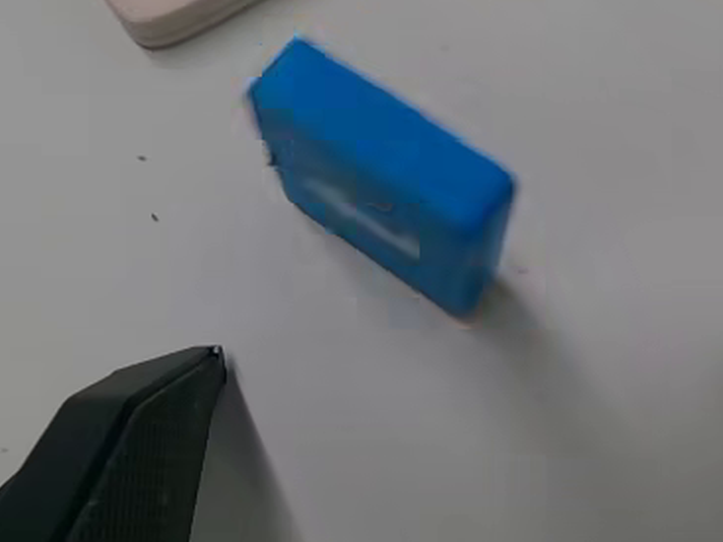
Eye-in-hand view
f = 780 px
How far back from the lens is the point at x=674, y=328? 10.1cm.
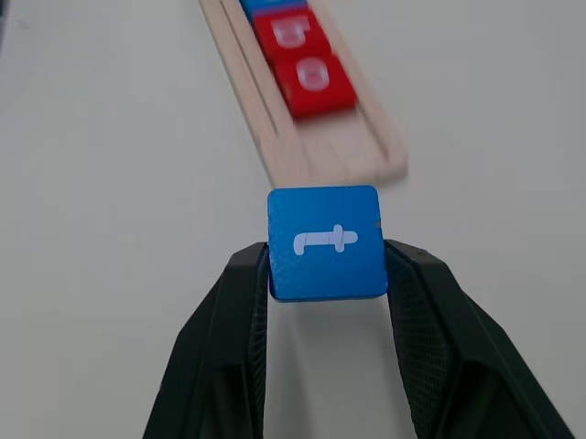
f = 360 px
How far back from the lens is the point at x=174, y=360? 6.2cm.
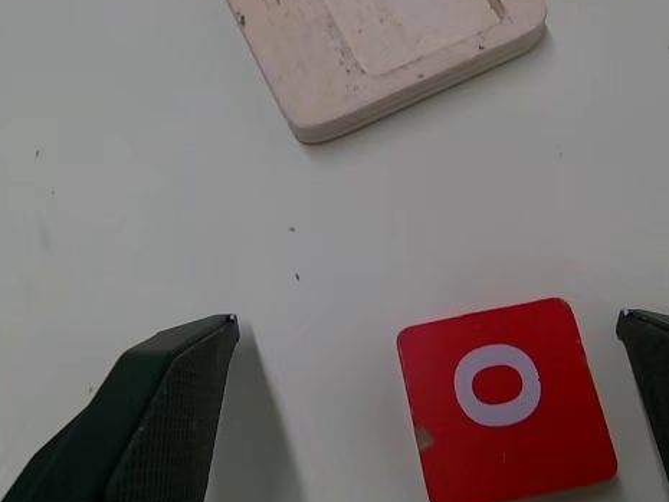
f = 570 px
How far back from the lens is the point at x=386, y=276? 10.8cm.
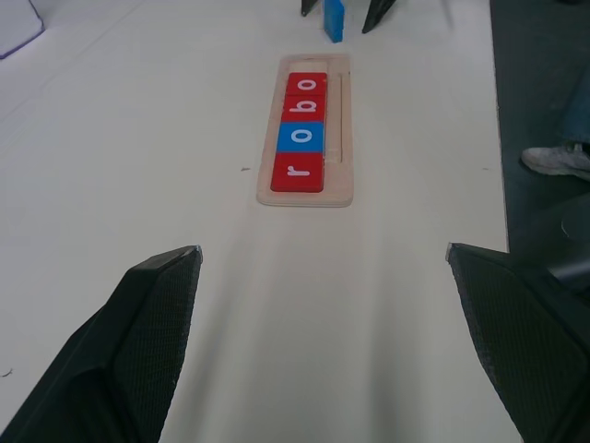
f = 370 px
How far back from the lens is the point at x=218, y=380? 17.1cm.
